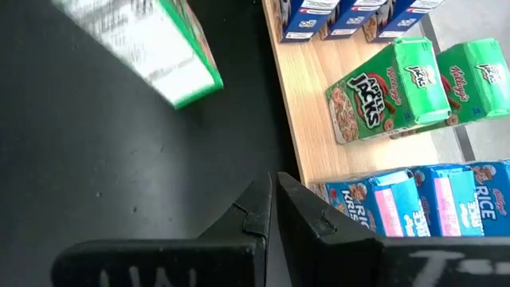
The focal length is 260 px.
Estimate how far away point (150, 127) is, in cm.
32.8
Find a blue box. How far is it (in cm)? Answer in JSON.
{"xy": [445, 182], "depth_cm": 20.2}
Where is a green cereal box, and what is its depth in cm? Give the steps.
Pixel: (386, 100)
Edges: (375, 56), (395, 133)
Size in the image = sqrt((395 - 375)^2 + (133 - 56)^2) = 80 px
Real size ≈ 7.6 cm
Distance = focal length * real size / size in the image = 260 * 7.6 / 80 = 24.7 cm
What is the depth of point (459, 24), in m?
1.559
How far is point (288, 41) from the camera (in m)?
0.329
